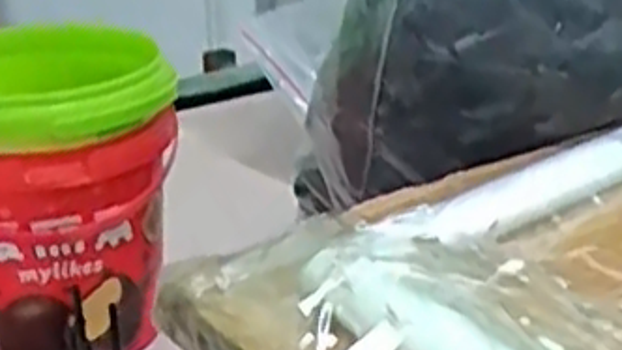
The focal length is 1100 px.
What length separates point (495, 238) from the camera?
14.19 inches

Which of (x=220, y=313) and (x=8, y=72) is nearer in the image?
(x=220, y=313)

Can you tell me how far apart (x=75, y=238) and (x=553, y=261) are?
9.91 inches

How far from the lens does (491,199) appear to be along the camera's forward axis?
1.236 ft

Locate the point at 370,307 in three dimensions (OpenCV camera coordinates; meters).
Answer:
(0.017, 0.038, 0.316)

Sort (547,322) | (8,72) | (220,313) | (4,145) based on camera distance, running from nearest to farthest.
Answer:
(547,322)
(220,313)
(4,145)
(8,72)

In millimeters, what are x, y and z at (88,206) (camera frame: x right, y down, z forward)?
(-105, 15, 519)

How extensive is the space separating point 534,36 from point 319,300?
179 mm

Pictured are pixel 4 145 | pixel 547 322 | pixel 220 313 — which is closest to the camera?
pixel 547 322

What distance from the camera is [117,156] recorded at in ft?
1.71

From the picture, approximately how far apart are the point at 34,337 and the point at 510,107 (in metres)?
0.26

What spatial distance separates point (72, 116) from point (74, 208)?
46 millimetres

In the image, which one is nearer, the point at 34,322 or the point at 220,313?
the point at 220,313

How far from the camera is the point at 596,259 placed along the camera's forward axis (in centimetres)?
36.1

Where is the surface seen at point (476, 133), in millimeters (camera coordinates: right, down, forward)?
(71, -18, 473)

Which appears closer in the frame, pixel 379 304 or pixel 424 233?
pixel 379 304

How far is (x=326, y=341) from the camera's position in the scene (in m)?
0.31

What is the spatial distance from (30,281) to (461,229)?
25.4 cm

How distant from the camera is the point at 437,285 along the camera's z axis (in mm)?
324

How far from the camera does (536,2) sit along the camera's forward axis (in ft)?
1.46

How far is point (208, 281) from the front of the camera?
361mm

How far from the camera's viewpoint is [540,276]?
1.129 feet
